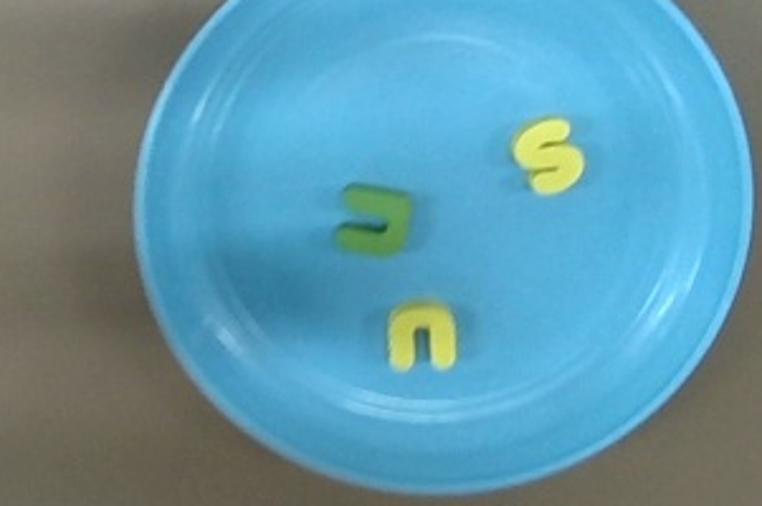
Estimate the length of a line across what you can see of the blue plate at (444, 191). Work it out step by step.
Actual span ≈ 19.8 cm
Edge pixels: (135, 203), (750, 203)
Apparent span = 750 - 135 = 615 px
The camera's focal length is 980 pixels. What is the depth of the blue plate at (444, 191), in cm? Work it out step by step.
Depth = focal length * actual span / apparent span = 980 * 19.8 / 615 = 31.6 cm
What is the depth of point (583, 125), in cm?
32.7
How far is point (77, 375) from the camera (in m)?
0.37
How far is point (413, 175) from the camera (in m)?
0.34
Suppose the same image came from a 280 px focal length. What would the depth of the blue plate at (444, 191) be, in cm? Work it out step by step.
Depth = focal length * actual span / apparent span = 280 * 19.8 / 615 = 9.0 cm
